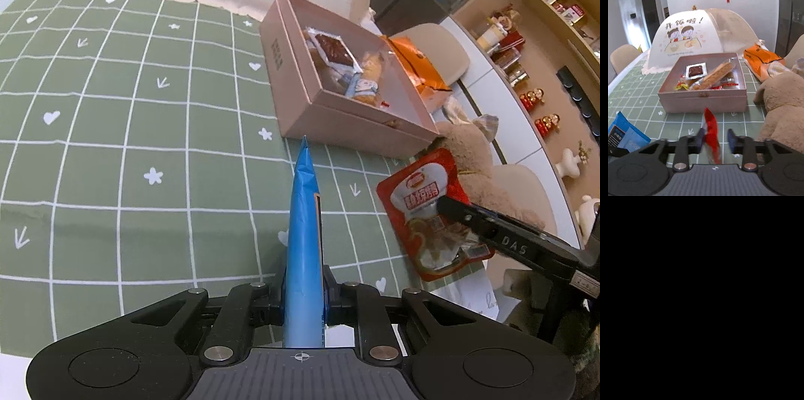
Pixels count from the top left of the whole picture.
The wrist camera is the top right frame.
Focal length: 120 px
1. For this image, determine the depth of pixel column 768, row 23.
150.8 cm
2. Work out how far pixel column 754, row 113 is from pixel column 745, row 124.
4.3 cm
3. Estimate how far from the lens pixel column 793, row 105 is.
15.7 cm
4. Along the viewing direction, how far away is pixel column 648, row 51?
79.5 cm
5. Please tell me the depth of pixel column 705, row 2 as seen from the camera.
145.3 cm
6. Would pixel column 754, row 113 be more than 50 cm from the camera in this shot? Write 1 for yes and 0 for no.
0
